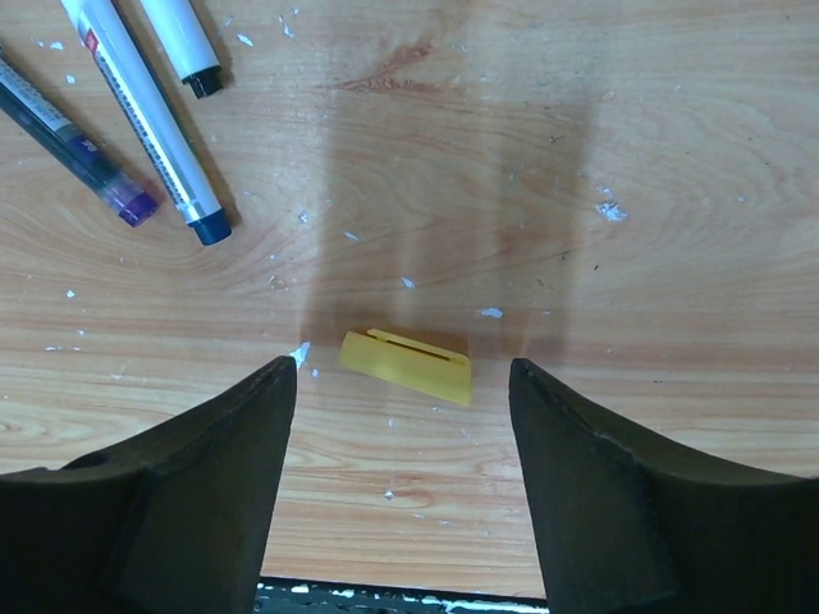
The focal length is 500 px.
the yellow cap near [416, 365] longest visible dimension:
4.1 cm
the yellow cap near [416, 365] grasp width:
1.5 cm
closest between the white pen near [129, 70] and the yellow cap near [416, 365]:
the white pen
